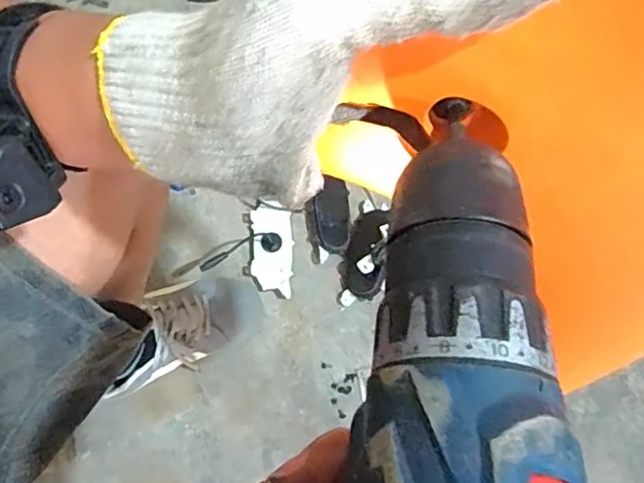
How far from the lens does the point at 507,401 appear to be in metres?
0.12

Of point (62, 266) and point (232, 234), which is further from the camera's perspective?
point (232, 234)

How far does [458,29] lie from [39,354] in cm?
33.8

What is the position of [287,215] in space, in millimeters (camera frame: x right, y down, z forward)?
(-50, -37, 793)

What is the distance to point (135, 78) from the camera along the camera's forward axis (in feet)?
0.62

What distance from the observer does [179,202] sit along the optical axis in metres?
0.80

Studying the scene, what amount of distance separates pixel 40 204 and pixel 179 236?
0.57m

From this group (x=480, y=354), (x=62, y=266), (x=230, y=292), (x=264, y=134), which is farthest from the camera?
(x=230, y=292)

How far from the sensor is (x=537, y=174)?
0.18 meters

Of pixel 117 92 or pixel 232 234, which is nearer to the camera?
pixel 117 92

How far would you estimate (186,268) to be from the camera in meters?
0.78

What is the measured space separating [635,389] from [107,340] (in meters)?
0.71

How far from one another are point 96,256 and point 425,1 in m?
0.27

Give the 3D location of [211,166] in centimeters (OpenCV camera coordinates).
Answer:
(-4.0, -2.7, 20.0)

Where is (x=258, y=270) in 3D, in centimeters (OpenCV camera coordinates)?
(-9.0, 4.0, 78.1)

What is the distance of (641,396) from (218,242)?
612mm

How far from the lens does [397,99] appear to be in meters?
0.19

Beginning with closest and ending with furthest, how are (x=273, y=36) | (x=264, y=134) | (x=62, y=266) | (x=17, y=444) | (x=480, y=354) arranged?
1. (x=480, y=354)
2. (x=273, y=36)
3. (x=264, y=134)
4. (x=62, y=266)
5. (x=17, y=444)

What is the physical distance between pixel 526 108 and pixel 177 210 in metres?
0.67

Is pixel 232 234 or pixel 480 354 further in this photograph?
pixel 232 234

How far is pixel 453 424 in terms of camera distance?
0.403 ft

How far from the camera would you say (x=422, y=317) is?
0.14m

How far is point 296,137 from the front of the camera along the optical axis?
0.19 meters
